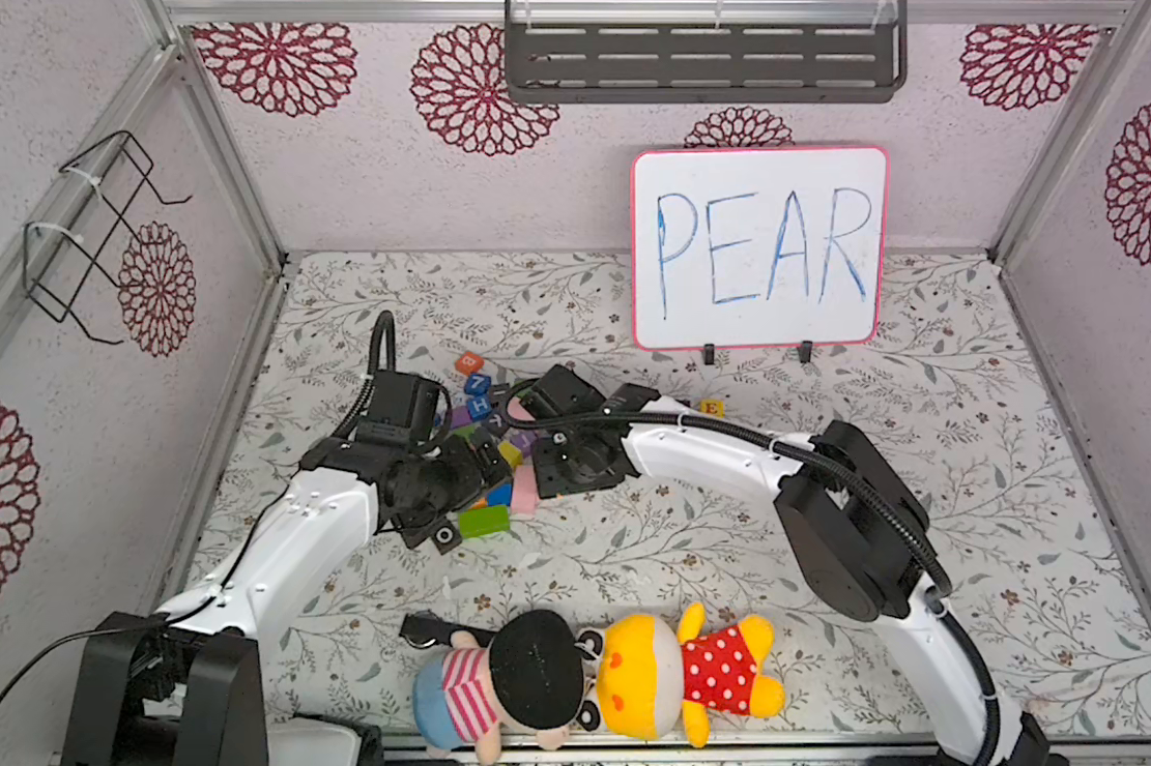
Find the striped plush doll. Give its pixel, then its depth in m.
(527, 679), 0.743 m
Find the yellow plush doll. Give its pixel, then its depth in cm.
(652, 678), 76.2 cm
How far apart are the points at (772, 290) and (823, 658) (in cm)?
47.5
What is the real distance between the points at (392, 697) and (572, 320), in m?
0.56
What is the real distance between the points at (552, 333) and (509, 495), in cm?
27.6
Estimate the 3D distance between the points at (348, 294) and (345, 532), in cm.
68.3
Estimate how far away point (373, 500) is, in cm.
60.0
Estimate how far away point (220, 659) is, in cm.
42.2
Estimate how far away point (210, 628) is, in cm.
44.3
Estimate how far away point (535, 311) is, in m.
1.17
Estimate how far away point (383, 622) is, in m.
0.87
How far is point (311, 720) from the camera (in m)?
0.66
